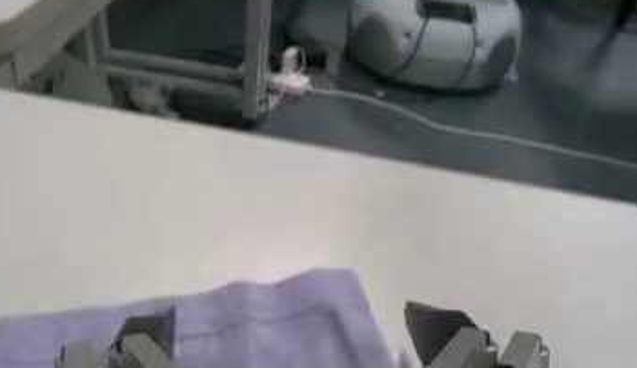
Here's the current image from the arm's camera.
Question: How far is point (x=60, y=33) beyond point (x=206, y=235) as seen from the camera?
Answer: 0.218 m

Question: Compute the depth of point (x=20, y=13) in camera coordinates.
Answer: 0.424 m

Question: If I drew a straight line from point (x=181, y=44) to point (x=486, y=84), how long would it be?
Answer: 1.045 m

